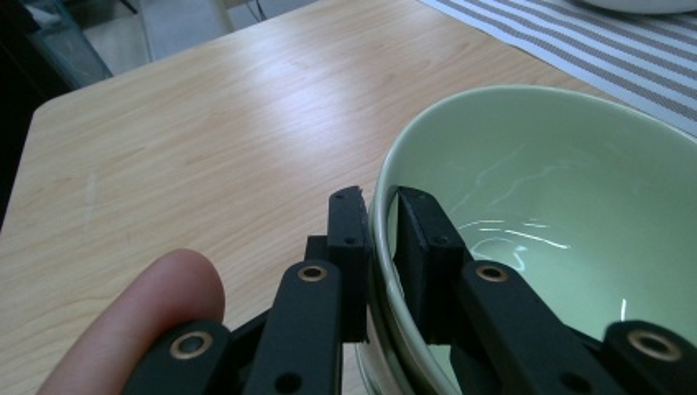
Input: Given pixel [480, 193] and pixel [656, 27], return the one closer to the camera.
Output: pixel [480, 193]
Input: Quick one: pixel [526, 168] or pixel [257, 226], which is farther out from the camera?
Output: pixel [257, 226]
Input: What distance separates pixel [18, 219] from the camera? (Unit: mm) Digits only.
Output: 304
Input: How far from the camera would you say pixel [155, 353] is? (Unit: mm) Digits only.
Output: 57
Input: Depth reading at pixel [383, 371]? (Unit: mm) Digits only.
Output: 83
Input: What is the direct line distance between pixel [155, 353] and pixel [656, 27]? (Unit: mm) Digits only.
Output: 468
Input: What distance separates pixel [257, 226] from pixel [526, 168]? (Unit: mm) Digits only.
Output: 178
